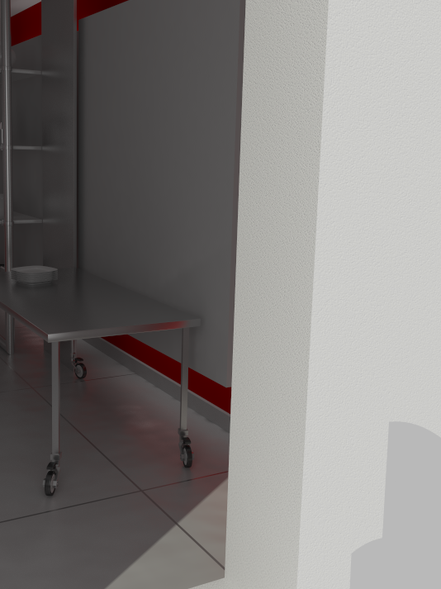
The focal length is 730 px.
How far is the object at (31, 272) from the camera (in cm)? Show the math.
Edges: (11, 272), (57, 271)
Actual size: about 25.5 cm
Apparent size = sqrt((57 - 11)^2 + (272 - 271)^2) = 46 px
Distance from the camera = focal length * actual size / apparent size = 730 * 25.5 / 46 = 404.7 cm
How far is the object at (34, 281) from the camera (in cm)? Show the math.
Edges: (13, 279), (57, 278)
Actual size: about 24.8 cm
Apparent size = sqrt((57 - 13)^2 + (279 - 278)^2) = 44 px
Distance from the camera = focal length * actual size / apparent size = 730 * 24.8 / 44 = 411.5 cm
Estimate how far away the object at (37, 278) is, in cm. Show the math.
Edges: (12, 277), (57, 277)
Actual size: about 25.3 cm
Apparent size = 57 - 12 = 45 px
Distance from the camera = focal length * actual size / apparent size = 730 * 25.3 / 45 = 410.4 cm
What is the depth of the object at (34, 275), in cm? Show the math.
Edges: (11, 275), (57, 276)
Actual size: about 25.5 cm
Apparent size = sqrt((57 - 11)^2 + (276 - 275)^2) = 46 px
Distance from the camera = focal length * actual size / apparent size = 730 * 25.5 / 46 = 404.7 cm
